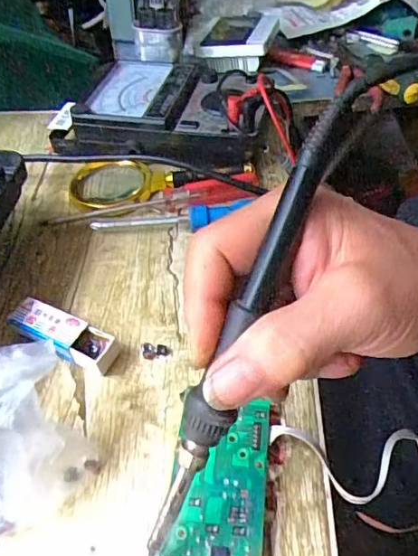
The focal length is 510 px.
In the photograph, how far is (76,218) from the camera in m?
0.40

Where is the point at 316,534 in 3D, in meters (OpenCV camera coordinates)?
(0.050, 0.121, 0.242)

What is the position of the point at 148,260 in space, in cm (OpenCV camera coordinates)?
(-4.4, -1.3, 37.3)

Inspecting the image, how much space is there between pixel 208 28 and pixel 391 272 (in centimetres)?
56.2

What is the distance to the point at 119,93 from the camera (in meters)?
0.47

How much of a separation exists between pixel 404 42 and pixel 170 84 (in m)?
0.37

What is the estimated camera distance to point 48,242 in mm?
392

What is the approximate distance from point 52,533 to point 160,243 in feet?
0.67

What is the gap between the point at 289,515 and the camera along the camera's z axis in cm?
24.9

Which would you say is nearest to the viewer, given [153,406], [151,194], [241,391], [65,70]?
[241,391]

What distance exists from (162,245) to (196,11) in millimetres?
435

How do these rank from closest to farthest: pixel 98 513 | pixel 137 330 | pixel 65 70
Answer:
pixel 98 513
pixel 137 330
pixel 65 70

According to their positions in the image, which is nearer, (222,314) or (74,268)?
(222,314)

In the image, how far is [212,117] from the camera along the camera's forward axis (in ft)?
1.44

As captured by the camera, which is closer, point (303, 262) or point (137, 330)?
point (303, 262)

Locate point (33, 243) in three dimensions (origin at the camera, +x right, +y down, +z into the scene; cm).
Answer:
(-13.3, -2.6, 38.9)

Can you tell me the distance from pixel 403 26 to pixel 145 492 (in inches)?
26.34

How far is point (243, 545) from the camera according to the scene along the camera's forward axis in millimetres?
231

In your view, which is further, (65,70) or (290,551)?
(65,70)

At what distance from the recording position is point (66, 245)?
15.36 inches

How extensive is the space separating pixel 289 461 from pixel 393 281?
0.13 m

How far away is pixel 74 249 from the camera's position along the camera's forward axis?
38.7 centimetres

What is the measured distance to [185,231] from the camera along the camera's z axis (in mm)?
390
